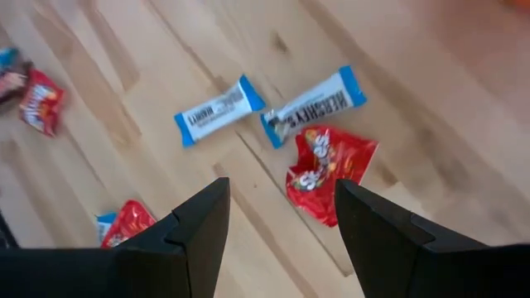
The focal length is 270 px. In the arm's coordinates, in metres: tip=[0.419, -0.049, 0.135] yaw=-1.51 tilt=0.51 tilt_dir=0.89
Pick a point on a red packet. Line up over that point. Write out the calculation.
Red packet: at (330, 169)
Spot straight below the gripper: (332, 167)
Error right in the image ≈ -0.002 m
Error up in the image ≈ -0.002 m
Image right, in the arm's axes = (cos(yaw), sin(yaw)) = (cos(-1.51), sin(-1.51)) = (0.061, -0.998)
Image up, in the arm's axes = (-sin(yaw), cos(yaw)) = (0.998, 0.061)
Move = error right × image right + error up × image up = -0.002 × (0.061, -0.998) + (-0.002) × (0.998, 0.061) = (-0.002, 0.002) m
Target = tip + move = (0.419, -0.049) + (-0.002, 0.002) = (0.417, -0.047) m
Distance to move = √((-0.002)² + 0.002²) = 0.003 m
Already lined up (within 0.02 m)? 0.003 < 0.02, so yes
